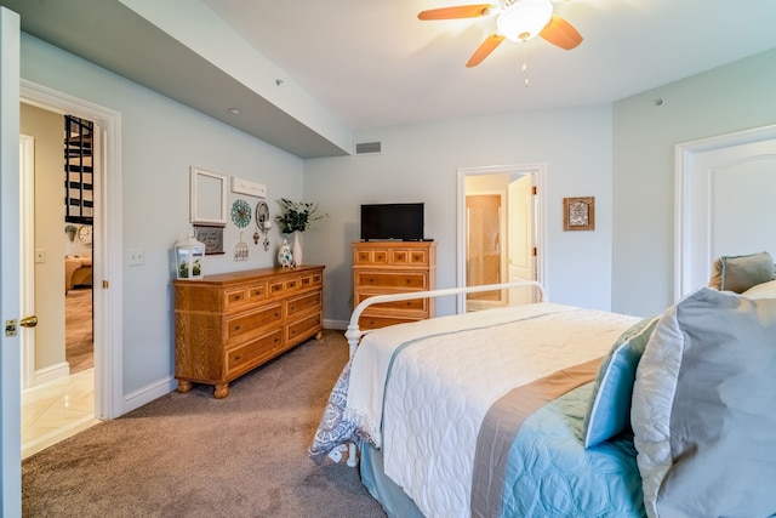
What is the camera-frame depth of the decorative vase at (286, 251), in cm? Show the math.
Edges: (284, 238), (284, 267)
True size parallel to the image plane ≈ 33.6 cm
Apparent size = 267 - 238 = 29 px
Focal length ≈ 330 px
Depth = focal length × true size / apparent size = 330 × 33.6 / 29 = 382.3 cm
